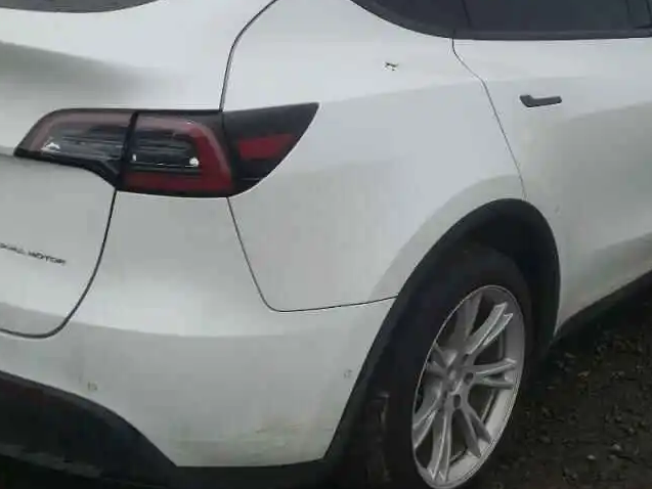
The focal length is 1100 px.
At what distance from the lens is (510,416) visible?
124 inches

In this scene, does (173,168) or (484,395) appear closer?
(173,168)

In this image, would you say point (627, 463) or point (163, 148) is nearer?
point (163, 148)

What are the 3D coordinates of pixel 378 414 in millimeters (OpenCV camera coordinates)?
(121, 396, 2570)

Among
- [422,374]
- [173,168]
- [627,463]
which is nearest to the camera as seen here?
[173,168]

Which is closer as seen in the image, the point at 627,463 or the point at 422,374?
the point at 422,374

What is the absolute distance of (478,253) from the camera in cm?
280

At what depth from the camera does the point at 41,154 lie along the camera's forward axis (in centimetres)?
222

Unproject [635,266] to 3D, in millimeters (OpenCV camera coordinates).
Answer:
(1007, 72, 3602)

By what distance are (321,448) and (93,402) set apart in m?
0.52

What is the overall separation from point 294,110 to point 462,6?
0.80 metres

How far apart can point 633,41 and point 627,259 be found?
0.69 m

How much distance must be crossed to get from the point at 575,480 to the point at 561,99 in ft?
3.53

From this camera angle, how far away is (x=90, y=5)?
241 cm

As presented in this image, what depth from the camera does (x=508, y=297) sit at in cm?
293

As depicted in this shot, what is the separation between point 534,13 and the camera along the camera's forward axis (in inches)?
123

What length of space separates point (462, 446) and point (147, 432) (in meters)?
1.06

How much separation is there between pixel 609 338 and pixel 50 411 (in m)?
2.46

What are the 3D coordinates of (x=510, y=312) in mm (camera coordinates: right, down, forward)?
(494, 182, 2965)

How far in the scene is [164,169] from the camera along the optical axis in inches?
85.1

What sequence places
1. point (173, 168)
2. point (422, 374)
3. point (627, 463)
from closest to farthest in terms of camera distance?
point (173, 168) → point (422, 374) → point (627, 463)

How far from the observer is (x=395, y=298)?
2472 millimetres

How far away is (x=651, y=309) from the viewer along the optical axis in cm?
440
